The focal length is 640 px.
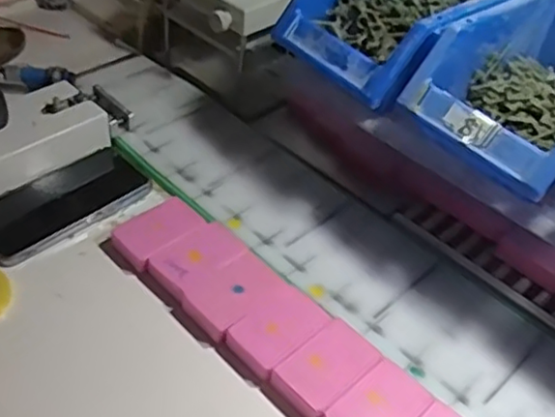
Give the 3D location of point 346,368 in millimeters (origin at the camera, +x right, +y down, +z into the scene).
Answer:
(47, 109, 441)

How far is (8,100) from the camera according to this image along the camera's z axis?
55.7 centimetres

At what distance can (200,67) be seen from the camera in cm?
71.2

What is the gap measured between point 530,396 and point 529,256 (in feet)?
0.411

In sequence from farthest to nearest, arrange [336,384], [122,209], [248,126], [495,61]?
[248,126], [122,209], [495,61], [336,384]

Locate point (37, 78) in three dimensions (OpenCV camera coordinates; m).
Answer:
(-0.237, -0.128, 0.629)

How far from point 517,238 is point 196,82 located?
35.2cm

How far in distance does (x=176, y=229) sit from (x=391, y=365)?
0.195 metres

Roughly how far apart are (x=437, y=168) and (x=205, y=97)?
0.933 ft

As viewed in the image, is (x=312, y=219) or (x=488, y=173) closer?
(x=488, y=173)

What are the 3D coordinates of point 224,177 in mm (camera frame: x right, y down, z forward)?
(-48, -28, 584)

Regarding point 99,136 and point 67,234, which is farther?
point 99,136

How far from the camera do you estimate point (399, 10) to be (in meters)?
0.531

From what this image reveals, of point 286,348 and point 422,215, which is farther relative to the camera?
point 422,215

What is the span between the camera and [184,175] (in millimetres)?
583

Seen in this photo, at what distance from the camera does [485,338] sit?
0.479 m

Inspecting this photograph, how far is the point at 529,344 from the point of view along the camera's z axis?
18.82 inches

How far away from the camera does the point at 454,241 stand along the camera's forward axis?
22.21 inches

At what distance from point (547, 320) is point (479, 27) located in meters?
0.227

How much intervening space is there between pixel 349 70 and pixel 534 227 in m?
0.171

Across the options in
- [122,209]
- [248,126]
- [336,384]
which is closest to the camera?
[336,384]

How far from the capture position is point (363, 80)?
0.474 meters

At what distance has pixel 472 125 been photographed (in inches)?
17.16
